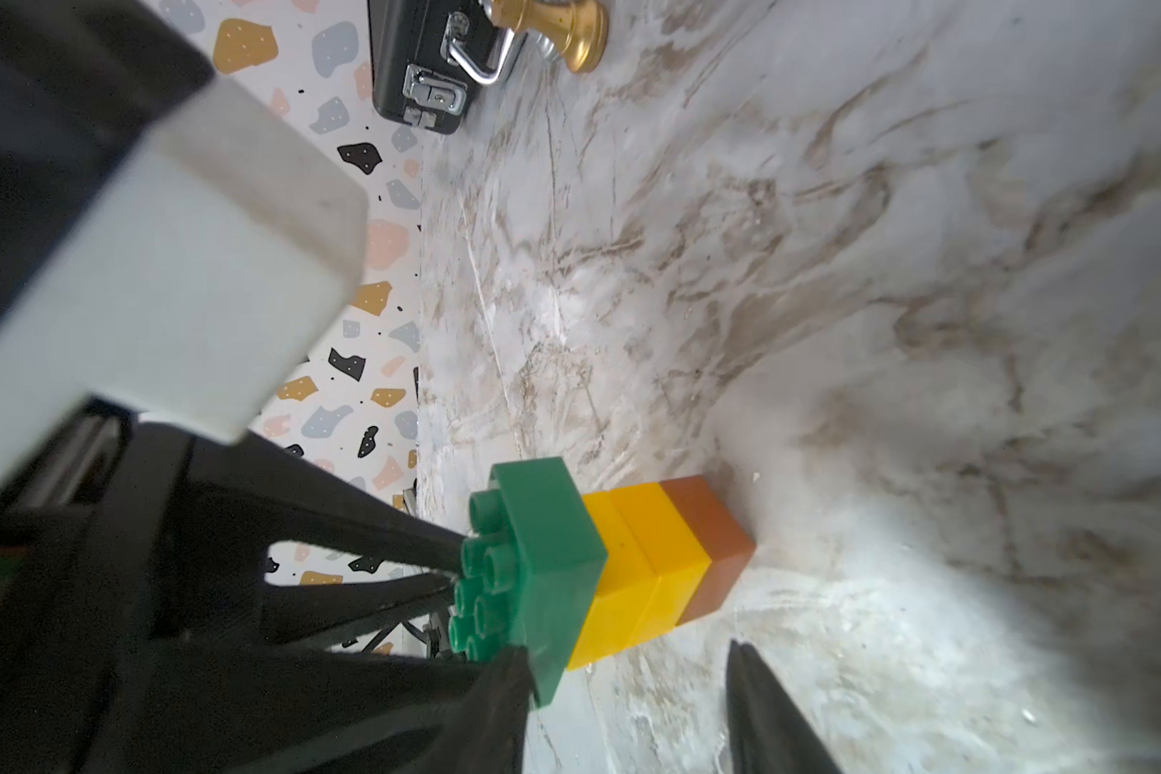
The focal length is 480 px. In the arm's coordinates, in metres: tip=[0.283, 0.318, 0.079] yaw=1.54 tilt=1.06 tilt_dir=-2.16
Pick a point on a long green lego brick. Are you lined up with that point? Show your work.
Long green lego brick: pixel (536, 549)
Going straight down, the gripper lands at: (827, 600)
Error right in the image: about -0.019 m
Error up in the image: about 0.020 m
Image right, in the arm's axes = (cos(yaw), sin(yaw)) = (cos(1.54), sin(1.54)) = (0.031, 1.000)
Image up, in the arm's axes = (-sin(yaw), cos(yaw)) = (-1.000, 0.031)
Move = error right * image right + error up * image up = -0.019 * (0.031, 1.000) + 0.020 * (-1.000, 0.031) = (-0.021, -0.018) m
Goal = tip + move = (0.283, 0.318) + (-0.021, -0.018) = (0.262, 0.300) m
Length of the move = sqrt((-0.021)^2 + (-0.018)^2) = 0.028 m
Lined up (within 0.02 m)? 0.028 >= 0.02, so no
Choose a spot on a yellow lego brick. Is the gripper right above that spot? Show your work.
Yellow lego brick: pixel (674, 552)
Going straight down, the gripper lands at: (827, 600)
Error right in the image: about -0.028 m
Error up in the image: about 0.010 m
Image right, in the arm's axes = (cos(yaw), sin(yaw)) = (cos(1.54), sin(1.54)) = (0.031, 1.000)
Image up, in the arm's axes = (-sin(yaw), cos(yaw)) = (-1.000, 0.031)
Move = error right * image right + error up * image up = -0.028 * (0.031, 1.000) + 0.010 * (-1.000, 0.031) = (-0.011, -0.028) m
Goal = tip + move = (0.283, 0.318) + (-0.011, -0.028) = (0.272, 0.290) m
Length of the move = sqrt((-0.011)^2 + (-0.028)^2) = 0.030 m
Lined up (within 0.02 m)? 0.030 >= 0.02, so no
